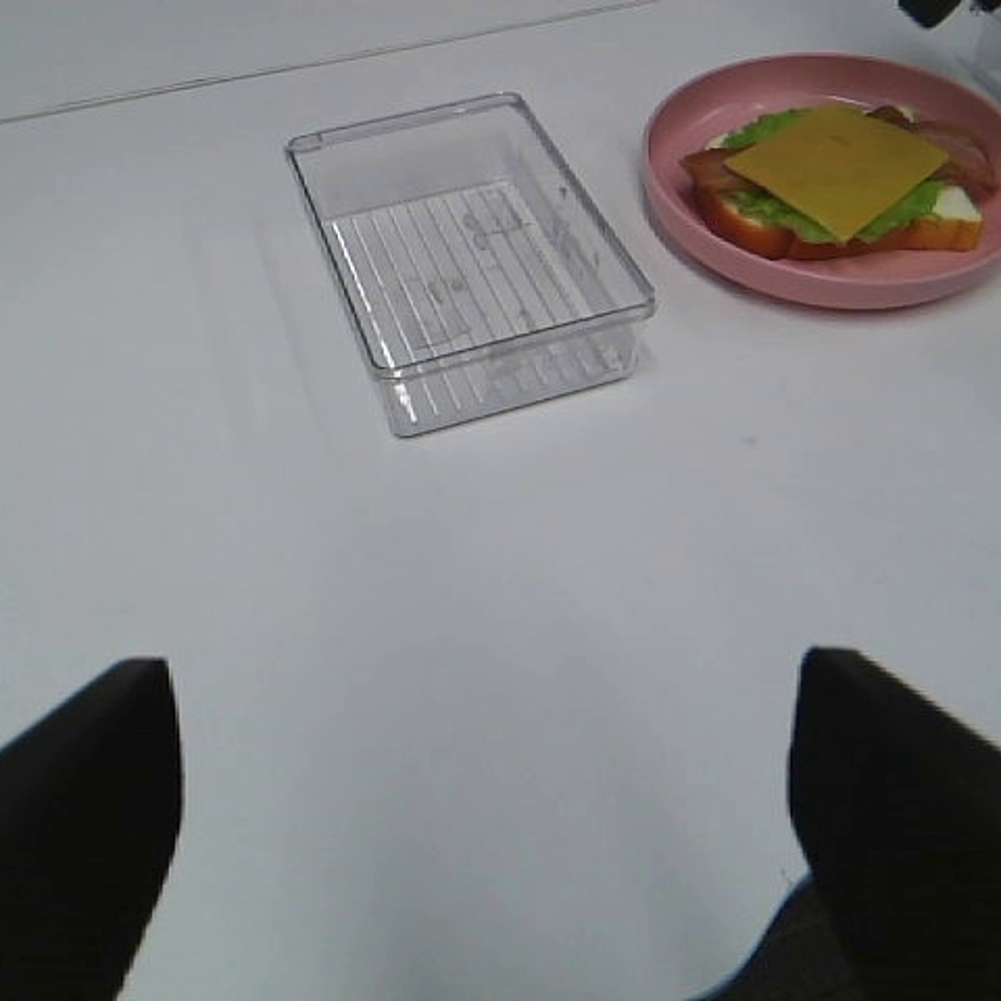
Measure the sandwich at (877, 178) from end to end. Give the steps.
True span ≈ 15.7 cm
Edges: (695, 191), (990, 171)
Apparent span = √((990 - 695)² + (191 - 171)²) = 296 px
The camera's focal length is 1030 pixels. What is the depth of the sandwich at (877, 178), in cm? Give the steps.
Distance = focal length × true span / apparent span = 1030 × 15.7 / 296 = 54.6 cm
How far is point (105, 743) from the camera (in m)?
0.098
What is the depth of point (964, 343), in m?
0.506
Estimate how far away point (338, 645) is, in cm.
40.3
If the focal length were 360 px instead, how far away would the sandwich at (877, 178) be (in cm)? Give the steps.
Distance = focal length × true span / apparent span = 360 × 15.7 / 296 = 19.1 cm
